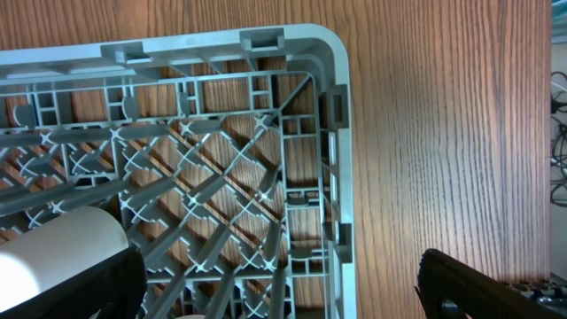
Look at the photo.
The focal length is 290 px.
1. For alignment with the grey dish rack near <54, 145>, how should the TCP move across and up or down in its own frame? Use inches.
9.4 to the left; 1.6 down
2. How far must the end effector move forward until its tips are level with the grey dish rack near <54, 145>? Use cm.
20.2
